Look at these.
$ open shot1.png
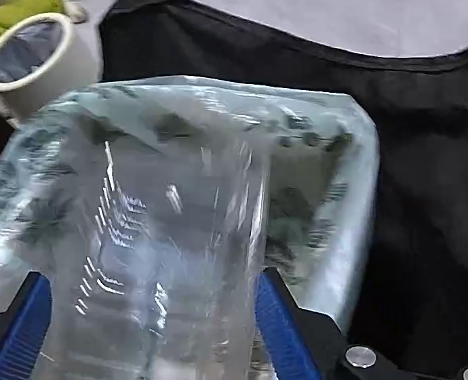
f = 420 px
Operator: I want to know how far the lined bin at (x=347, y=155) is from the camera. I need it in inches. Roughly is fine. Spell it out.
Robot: Seven inches
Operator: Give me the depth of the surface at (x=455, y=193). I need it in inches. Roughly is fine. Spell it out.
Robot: Nine inches
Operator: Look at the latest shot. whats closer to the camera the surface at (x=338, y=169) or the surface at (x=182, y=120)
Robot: The surface at (x=338, y=169)
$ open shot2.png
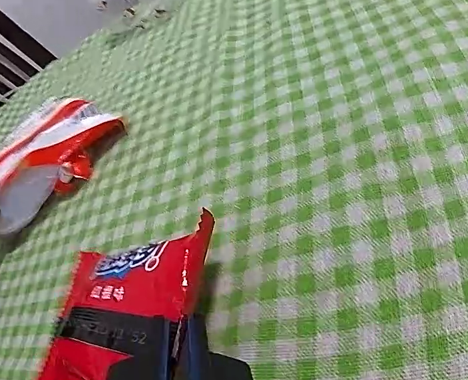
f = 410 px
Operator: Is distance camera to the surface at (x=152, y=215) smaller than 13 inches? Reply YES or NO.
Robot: YES
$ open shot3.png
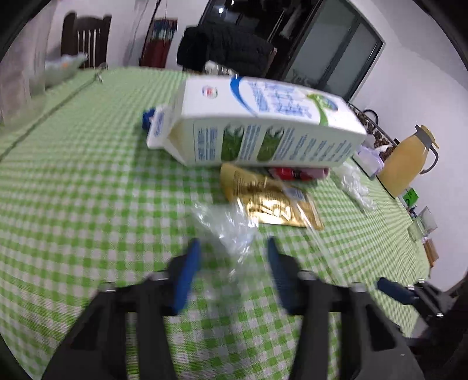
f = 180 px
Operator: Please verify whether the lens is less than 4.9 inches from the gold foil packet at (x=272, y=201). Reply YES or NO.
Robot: NO
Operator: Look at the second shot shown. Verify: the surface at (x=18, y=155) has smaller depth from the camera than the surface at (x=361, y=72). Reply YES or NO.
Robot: NO
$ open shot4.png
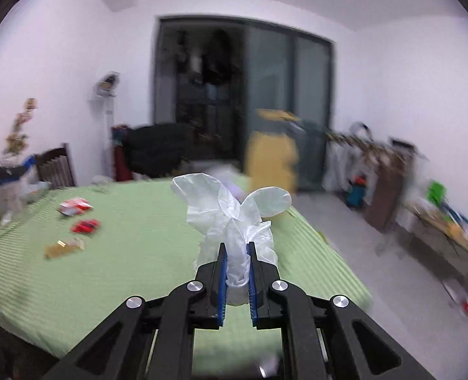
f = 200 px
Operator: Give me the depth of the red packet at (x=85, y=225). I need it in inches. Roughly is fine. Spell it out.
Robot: Eighteen inches
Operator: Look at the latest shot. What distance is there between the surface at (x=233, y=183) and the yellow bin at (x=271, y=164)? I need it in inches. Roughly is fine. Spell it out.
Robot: Six inches
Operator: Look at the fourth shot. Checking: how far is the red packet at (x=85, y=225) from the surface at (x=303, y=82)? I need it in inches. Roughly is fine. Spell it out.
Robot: One hundred three inches
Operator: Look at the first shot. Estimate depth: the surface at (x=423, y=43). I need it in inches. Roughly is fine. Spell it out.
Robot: Thirty-six inches
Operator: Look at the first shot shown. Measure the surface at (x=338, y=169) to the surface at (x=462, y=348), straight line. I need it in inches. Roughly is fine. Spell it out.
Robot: Five inches
